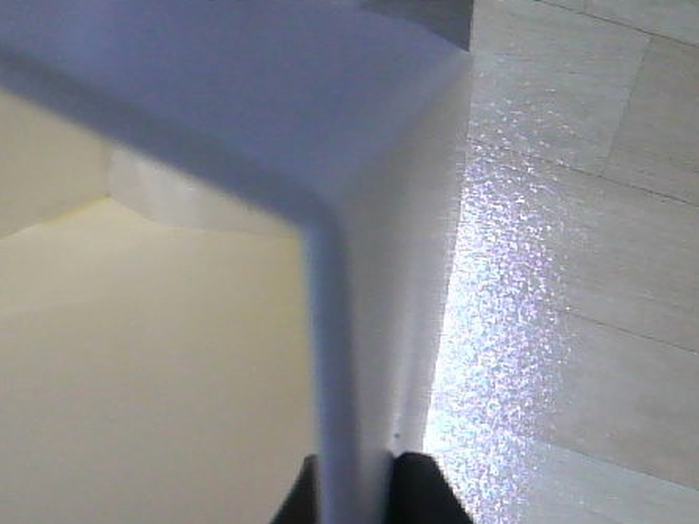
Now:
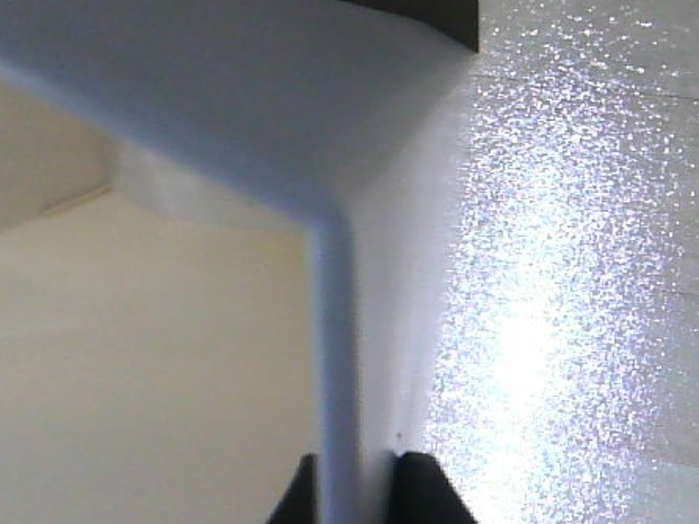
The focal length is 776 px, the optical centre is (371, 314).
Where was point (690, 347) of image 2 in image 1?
[558, 352]
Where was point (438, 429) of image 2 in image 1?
hidden
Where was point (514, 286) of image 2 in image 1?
hidden
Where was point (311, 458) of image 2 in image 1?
on the gripper
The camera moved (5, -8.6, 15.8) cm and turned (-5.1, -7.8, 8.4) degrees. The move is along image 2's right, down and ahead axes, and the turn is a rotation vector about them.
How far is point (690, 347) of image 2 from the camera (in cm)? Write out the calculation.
Match in image 1: (558, 352)
Lens distortion: small
With the camera's turn undone = (558, 352) rotated by (5.1, 7.8, -8.4) degrees = (673, 246)
Disparity in y = 246 - 347 = -101 px
Pixels from centre = 246 - 314 = -68 px
Depth = (focal length · move down - pixels from centre · move ahead) / disparity = (776 · (-8.6) - (-68) · 15.8) / (-101) = (-6673.6 - (-1074.4)) / (-101) = -5599.2 / (-101) = 55.4 cm
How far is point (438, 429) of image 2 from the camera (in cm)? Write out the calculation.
Match in image 1: hidden, so can't triangulate
Depth by eye ≈ 60.5 cm
